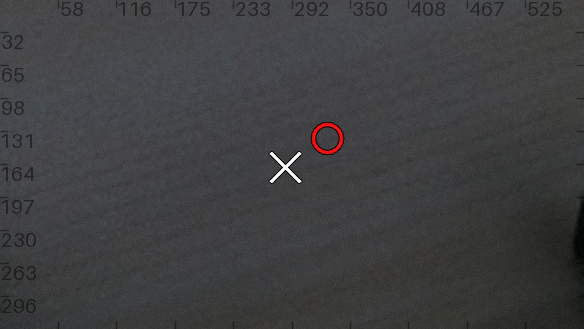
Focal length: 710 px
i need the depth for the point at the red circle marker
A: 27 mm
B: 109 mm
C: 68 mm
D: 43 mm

B

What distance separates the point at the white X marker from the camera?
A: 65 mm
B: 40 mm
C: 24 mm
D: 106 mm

D

